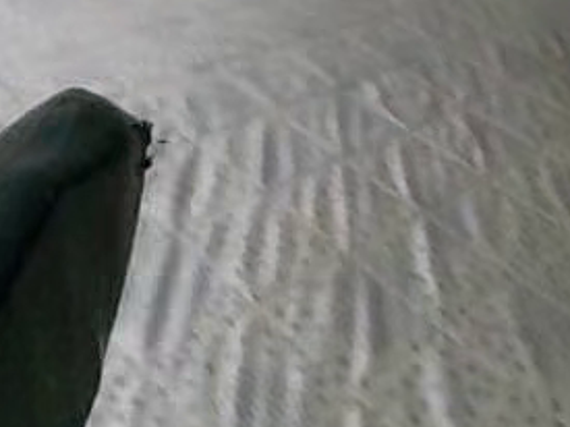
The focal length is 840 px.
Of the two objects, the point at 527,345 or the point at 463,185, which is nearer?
the point at 527,345

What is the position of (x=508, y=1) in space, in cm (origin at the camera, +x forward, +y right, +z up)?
(110.7, 30.3, 28.7)

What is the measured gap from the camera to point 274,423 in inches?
22.42

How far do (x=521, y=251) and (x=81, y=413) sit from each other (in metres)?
0.677

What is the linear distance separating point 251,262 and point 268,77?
0.273 m

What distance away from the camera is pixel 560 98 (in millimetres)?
933

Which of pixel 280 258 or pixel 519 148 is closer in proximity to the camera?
pixel 280 258

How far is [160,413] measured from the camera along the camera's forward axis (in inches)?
22.26

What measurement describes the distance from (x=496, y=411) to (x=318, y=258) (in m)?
0.181

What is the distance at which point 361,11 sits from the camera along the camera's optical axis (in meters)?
1.029

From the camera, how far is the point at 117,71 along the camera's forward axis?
85.8cm

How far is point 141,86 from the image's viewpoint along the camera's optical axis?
84.2cm

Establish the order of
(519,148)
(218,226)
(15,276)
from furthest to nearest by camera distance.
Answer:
1. (519,148)
2. (218,226)
3. (15,276)

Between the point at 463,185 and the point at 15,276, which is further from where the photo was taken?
the point at 463,185

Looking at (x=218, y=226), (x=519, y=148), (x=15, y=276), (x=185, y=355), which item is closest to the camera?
(x=15, y=276)

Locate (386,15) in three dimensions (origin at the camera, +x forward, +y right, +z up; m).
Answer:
(1.027, 0.125, 0.245)

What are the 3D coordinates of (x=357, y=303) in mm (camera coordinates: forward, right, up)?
(657, 56, -68)

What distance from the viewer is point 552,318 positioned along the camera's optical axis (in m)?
0.672

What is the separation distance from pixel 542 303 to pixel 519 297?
0.019m

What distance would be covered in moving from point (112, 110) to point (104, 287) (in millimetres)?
19

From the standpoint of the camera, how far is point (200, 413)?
22.38 inches

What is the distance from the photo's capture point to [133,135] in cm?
9.6

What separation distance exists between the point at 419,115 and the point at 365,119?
2.44 inches
